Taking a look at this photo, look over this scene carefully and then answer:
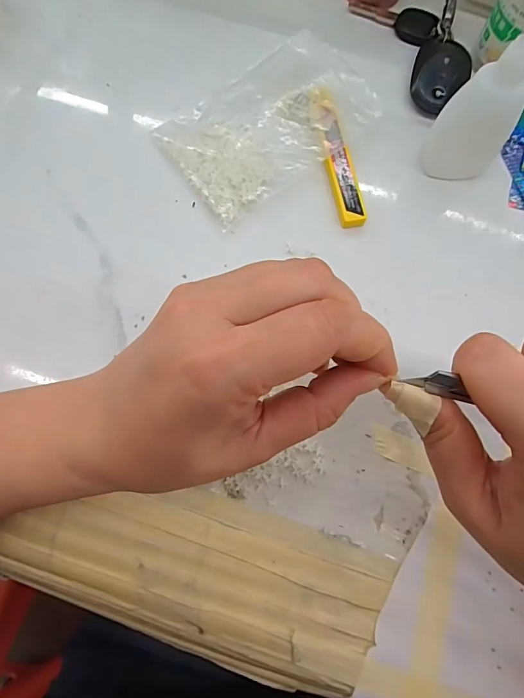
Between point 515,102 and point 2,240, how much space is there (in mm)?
308

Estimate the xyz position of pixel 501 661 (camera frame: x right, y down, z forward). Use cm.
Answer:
(11.7, 15.4, 20.1)

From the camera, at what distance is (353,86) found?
0.260 meters

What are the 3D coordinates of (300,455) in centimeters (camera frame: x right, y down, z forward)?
(2.1, 5.8, 22.3)

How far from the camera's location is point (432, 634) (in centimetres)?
20.1

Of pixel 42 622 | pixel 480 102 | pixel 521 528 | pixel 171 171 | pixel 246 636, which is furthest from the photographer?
pixel 42 622

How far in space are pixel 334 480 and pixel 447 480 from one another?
0.077 m

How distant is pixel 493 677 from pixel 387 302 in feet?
0.650

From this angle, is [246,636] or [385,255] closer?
[246,636]

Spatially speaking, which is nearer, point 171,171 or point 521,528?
point 521,528

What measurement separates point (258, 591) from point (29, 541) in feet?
0.385

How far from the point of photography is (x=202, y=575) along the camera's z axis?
202 mm

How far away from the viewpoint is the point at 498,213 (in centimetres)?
26.6

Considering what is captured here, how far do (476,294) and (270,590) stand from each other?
8.05 inches

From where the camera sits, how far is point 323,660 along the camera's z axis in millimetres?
196

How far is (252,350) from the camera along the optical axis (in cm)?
11.9

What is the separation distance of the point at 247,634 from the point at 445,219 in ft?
0.863

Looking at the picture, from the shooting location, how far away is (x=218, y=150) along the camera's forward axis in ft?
0.859

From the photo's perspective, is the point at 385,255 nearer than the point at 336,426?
No

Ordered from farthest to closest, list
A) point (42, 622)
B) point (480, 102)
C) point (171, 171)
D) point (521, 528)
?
point (42, 622), point (171, 171), point (480, 102), point (521, 528)

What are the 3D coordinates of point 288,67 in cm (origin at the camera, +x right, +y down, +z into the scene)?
(1.7, -18.5, 26.9)

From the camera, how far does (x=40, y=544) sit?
20.6 centimetres

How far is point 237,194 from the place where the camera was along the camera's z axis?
0.842 feet
